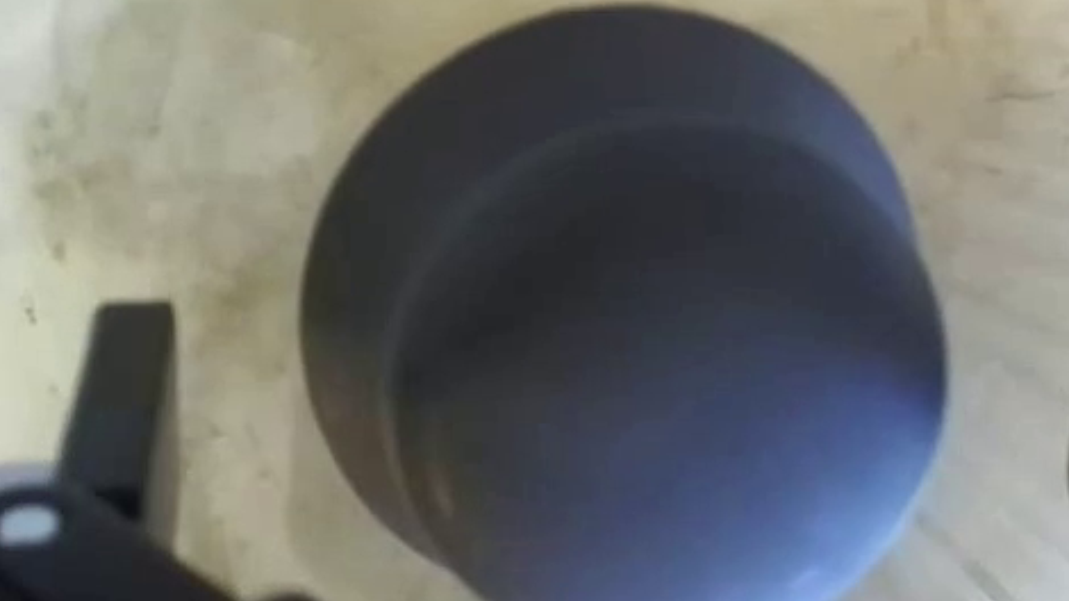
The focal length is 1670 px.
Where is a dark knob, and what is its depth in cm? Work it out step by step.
Pixel: (669, 385)
Edge pixels: (370, 131), (901, 519)
Apparent size = sqrt((901 - 370)^2 + (519 - 131)^2) = 658 px
Real size ≈ 6.3 cm
Distance = focal length * real size / apparent size = 1670 * 6.3 / 658 = 16.0 cm
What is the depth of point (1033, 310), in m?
0.276
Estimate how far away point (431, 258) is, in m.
0.157
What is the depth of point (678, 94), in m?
0.159
